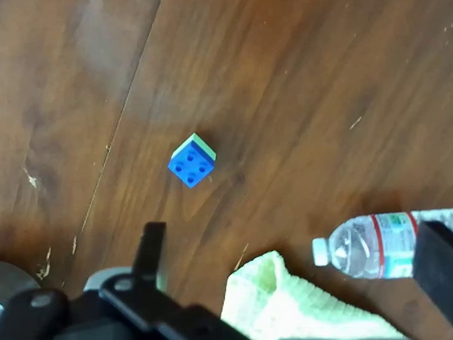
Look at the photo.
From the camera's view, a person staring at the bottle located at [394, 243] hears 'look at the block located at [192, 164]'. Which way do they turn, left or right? Left.
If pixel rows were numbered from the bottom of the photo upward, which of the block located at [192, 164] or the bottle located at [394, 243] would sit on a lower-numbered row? The bottle.
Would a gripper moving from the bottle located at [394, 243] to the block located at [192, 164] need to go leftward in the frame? Yes.
